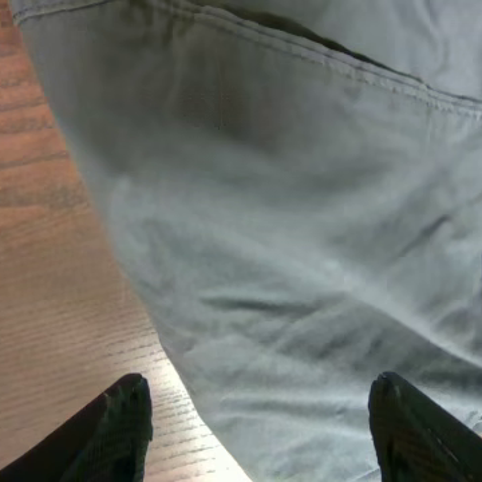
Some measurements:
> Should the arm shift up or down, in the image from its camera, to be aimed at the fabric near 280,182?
Up
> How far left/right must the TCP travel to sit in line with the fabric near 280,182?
Right by 0.8 cm
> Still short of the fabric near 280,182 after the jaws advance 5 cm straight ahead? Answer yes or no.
Yes
